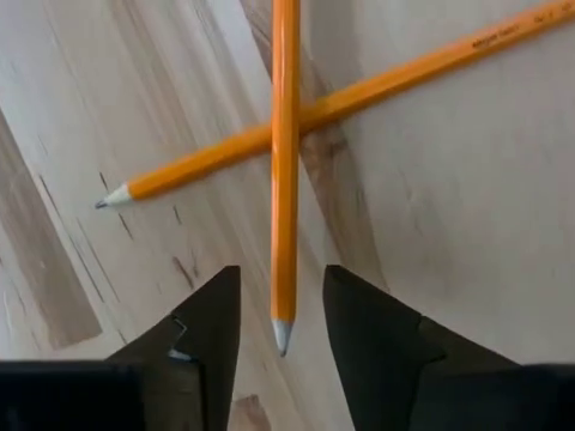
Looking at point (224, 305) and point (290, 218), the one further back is point (290, 218).
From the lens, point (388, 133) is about 0.126 m away.
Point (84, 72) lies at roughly 0.123 m from the camera.
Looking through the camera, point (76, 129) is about 0.125 m away.
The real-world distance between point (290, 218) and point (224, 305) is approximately 0.045 m.
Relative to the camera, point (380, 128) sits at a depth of 0.126 m.
